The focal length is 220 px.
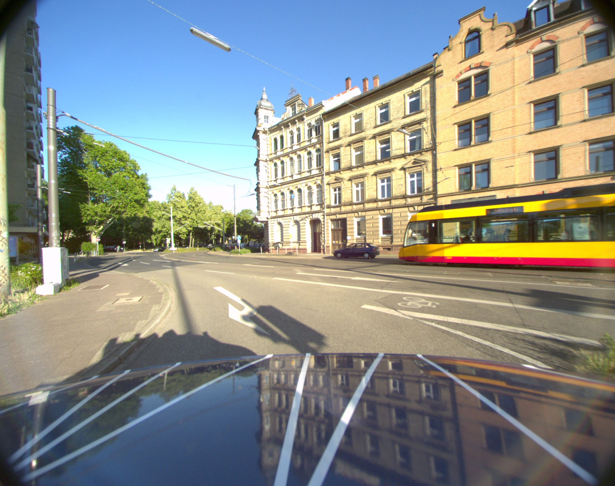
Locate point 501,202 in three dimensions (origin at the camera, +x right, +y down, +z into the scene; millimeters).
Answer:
(8753, -1943, 9794)

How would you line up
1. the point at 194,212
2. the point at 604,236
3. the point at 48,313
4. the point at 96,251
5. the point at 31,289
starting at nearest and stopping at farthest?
1. the point at 48,313
2. the point at 31,289
3. the point at 604,236
4. the point at 96,251
5. the point at 194,212

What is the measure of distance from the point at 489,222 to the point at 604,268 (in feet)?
15.0

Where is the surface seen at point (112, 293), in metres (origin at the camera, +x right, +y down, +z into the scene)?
(-6.71, 1.63, 7.39)

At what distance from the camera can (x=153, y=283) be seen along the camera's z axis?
30.5 ft

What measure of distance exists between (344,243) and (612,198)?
17309 mm

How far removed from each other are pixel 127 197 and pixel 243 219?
29.2 meters

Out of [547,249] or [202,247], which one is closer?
[547,249]

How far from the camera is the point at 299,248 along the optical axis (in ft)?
87.7

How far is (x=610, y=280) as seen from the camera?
7391 mm

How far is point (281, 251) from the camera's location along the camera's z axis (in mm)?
28659

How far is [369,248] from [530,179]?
11.7 metres

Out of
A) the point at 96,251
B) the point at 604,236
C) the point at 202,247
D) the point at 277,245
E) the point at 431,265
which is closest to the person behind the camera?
the point at 604,236

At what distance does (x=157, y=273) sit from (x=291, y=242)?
16048 mm

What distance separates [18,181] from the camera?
27734 mm

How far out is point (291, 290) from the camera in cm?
734

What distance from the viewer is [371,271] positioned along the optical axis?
10929mm

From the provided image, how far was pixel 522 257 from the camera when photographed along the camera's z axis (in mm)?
9342

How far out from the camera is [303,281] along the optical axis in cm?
910

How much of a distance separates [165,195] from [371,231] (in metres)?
55.4

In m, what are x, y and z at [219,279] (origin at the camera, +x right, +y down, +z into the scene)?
(-4.20, 1.62, 10.20)

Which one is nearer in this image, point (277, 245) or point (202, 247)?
point (277, 245)
